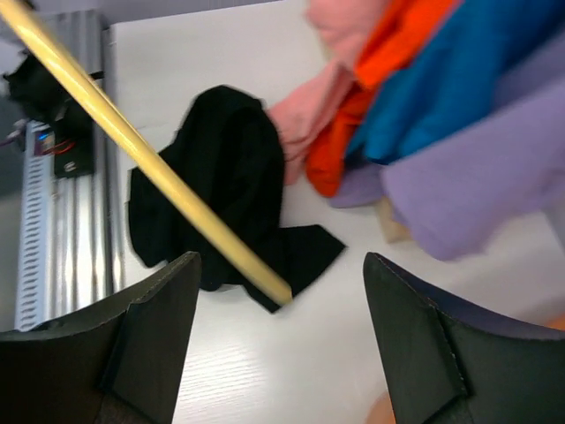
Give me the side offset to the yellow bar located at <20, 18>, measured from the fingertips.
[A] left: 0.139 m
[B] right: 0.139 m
A
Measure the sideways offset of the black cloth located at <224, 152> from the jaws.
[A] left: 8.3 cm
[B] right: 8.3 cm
A
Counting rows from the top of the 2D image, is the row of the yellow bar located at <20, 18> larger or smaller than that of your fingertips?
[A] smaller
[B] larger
A
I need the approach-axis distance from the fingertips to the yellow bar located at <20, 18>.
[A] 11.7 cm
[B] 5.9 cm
A
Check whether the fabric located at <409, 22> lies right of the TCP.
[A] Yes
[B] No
A
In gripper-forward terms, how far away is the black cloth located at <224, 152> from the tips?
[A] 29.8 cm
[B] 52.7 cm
A
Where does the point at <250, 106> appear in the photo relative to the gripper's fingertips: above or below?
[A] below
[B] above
B
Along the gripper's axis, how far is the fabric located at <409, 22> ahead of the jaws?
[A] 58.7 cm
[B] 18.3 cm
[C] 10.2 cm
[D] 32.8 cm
B
